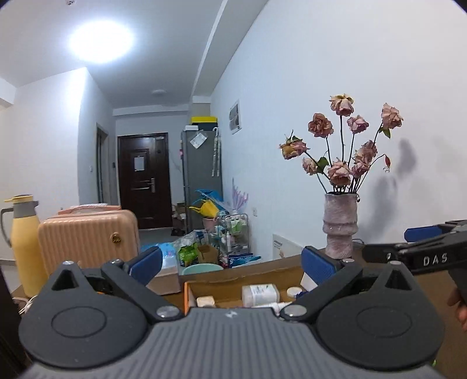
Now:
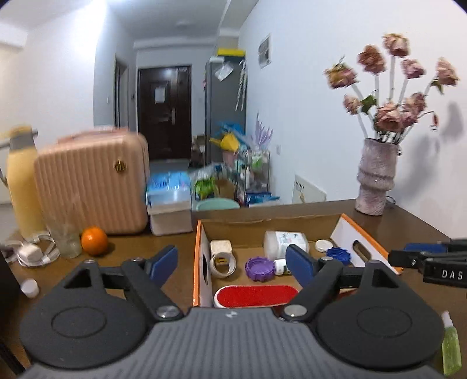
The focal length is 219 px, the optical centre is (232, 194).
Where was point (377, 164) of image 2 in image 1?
[338, 214]
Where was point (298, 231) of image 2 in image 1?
[270, 282]
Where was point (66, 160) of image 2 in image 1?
[68, 230]
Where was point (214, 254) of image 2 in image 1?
[200, 307]
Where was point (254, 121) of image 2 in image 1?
[230, 186]
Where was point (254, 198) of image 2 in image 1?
[237, 260]
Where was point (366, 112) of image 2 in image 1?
[322, 172]
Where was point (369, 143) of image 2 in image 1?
[329, 197]
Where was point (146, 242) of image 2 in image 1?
hidden
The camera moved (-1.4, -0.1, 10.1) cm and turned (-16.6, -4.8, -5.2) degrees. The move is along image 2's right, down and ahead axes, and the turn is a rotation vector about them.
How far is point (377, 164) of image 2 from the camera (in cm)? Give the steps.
Match in image 1: (338, 214)
Lens distortion: too large to triangulate
Depth ≈ 54.6 cm
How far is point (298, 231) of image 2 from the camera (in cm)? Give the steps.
Match in image 1: (270, 282)
Lens distortion: too large to triangulate
Depth ≈ 46.0 cm
